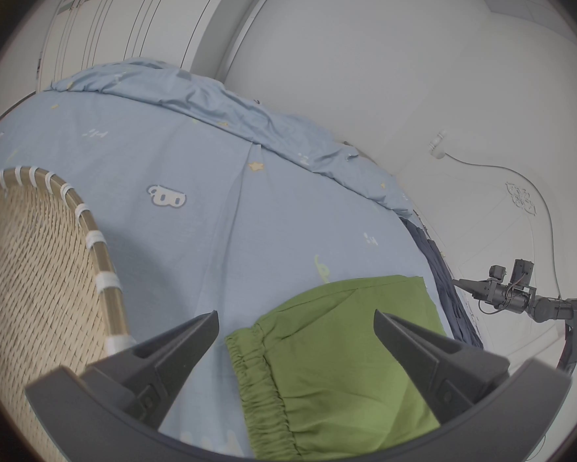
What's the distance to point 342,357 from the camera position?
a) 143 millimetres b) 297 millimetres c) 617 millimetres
a
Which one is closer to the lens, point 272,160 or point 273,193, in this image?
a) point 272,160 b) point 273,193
b
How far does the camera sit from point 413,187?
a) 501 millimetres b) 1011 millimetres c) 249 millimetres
b
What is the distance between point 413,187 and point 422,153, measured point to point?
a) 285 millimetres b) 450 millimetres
a
